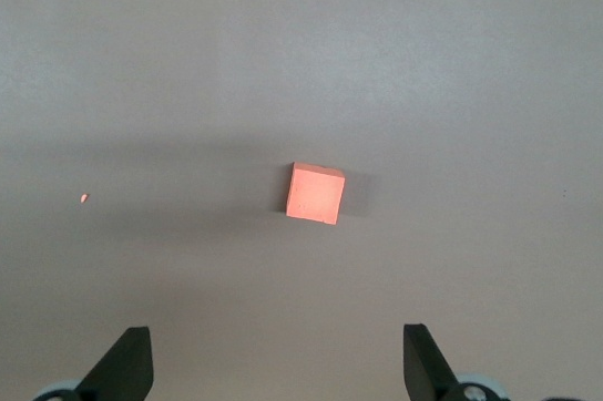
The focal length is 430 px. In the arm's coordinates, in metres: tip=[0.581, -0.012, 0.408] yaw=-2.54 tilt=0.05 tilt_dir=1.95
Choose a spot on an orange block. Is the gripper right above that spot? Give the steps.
Orange block: pixel (316, 193)
Spot straight below the gripper: (297, 177)
Offset right in the image ≈ 0.022 m
Offset up in the image ≈ -0.020 m
Image right, in the arm's axes = (cos(yaw), sin(yaw)) = (cos(-2.54), sin(-2.54)) = (-0.824, -0.566)
Image up, in the arm's axes = (-sin(yaw), cos(yaw)) = (0.566, -0.824)
Move = offset right · image right + offset up · image up = 0.022 · (-0.824, -0.566) + (-0.020) · (0.566, -0.824) = (-0.029, 0.004) m
Target = tip + move = (0.581, -0.012) + (-0.029, 0.004) = (0.552, -0.008) m
Length of the move = √((-0.029)² + 0.004²) = 0.029 m
Lined up (within 0.02 m)? 0.029 ≥ 0.02, so no
